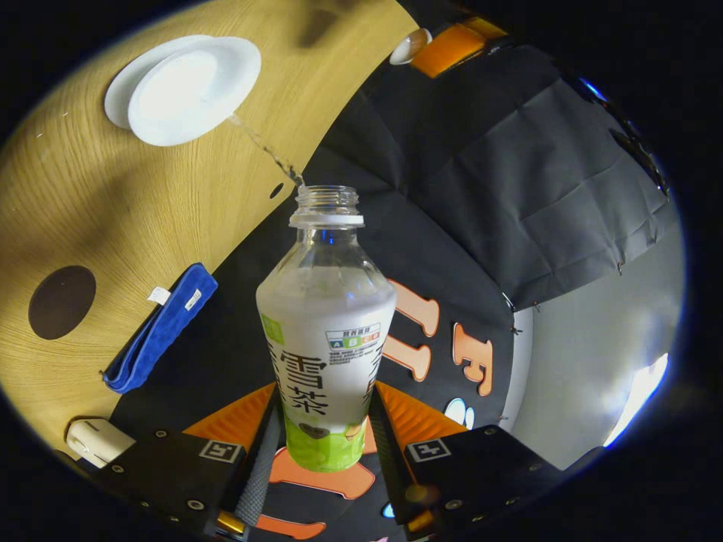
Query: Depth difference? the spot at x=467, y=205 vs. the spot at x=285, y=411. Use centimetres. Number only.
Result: 77.6
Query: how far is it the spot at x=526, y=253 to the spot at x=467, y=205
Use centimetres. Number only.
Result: 43.6
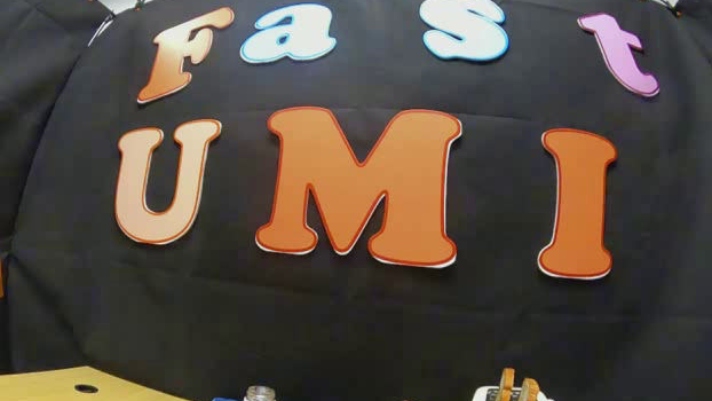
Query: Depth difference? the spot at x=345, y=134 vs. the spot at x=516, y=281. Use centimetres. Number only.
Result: 11.9
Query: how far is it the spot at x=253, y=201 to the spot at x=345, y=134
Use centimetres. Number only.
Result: 21.6
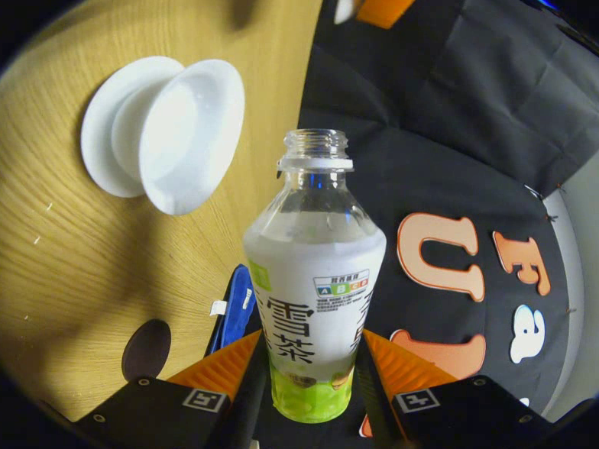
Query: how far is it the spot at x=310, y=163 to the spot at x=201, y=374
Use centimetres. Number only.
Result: 11.4
